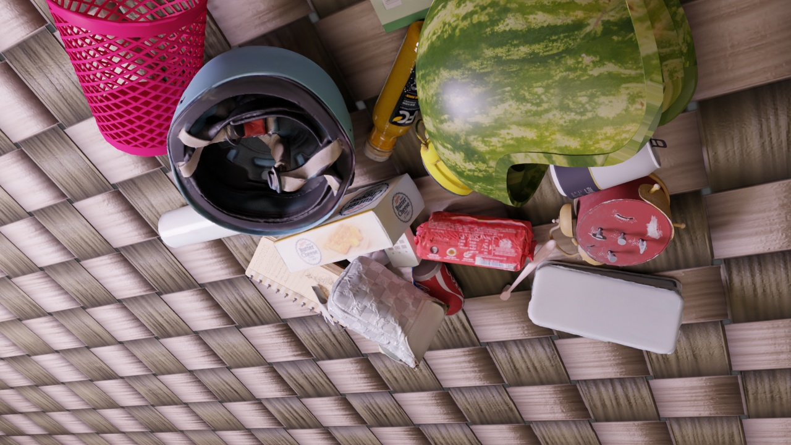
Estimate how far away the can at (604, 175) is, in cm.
67.6
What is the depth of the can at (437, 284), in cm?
90.4
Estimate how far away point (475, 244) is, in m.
0.763
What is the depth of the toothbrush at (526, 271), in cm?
83.3
